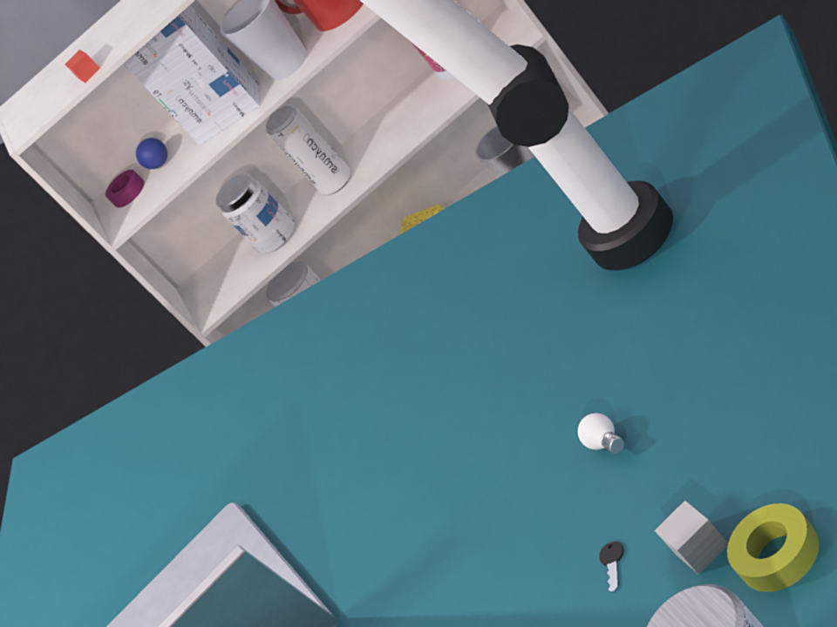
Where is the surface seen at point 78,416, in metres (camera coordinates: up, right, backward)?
(-0.188, -0.621, -3.461)

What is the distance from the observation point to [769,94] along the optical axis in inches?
67.36

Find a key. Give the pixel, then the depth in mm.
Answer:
(611, 562), 1439 mm

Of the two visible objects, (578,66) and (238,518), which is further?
(578,66)

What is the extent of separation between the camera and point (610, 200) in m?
1.64

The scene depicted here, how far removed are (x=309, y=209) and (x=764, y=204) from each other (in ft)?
3.70

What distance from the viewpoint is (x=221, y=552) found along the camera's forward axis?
1729 mm

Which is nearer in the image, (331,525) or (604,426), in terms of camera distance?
(604,426)

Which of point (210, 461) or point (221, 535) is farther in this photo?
point (210, 461)

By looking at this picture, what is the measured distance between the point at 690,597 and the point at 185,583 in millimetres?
645

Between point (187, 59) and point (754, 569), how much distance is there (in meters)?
1.35

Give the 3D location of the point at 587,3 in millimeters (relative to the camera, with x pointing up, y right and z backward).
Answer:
(546, 297, -3347)

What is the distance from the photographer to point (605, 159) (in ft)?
5.35

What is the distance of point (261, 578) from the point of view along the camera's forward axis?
143.1 cm

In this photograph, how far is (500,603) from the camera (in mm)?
1486

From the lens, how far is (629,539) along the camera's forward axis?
1.45 meters

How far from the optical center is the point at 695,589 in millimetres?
1221

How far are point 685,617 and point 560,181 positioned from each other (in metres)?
0.52
